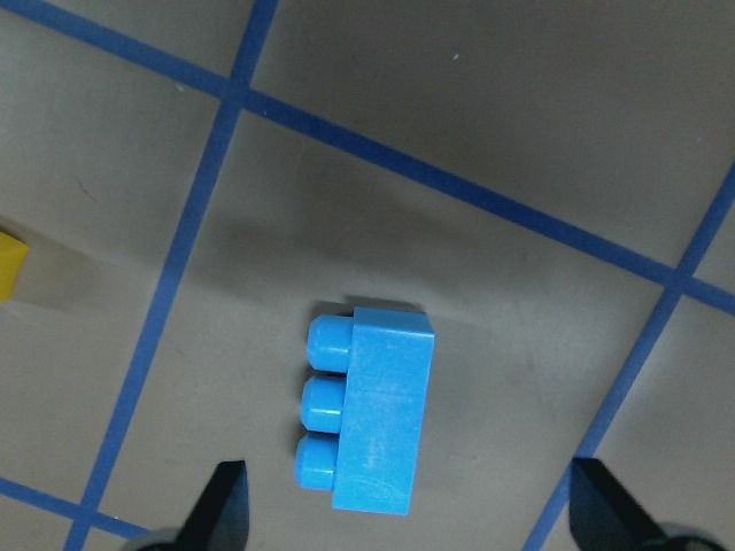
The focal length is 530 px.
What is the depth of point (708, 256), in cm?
26.2
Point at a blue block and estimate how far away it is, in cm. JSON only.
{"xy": [363, 413], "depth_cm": 24.3}
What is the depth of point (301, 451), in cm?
25.5
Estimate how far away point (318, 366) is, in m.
0.246
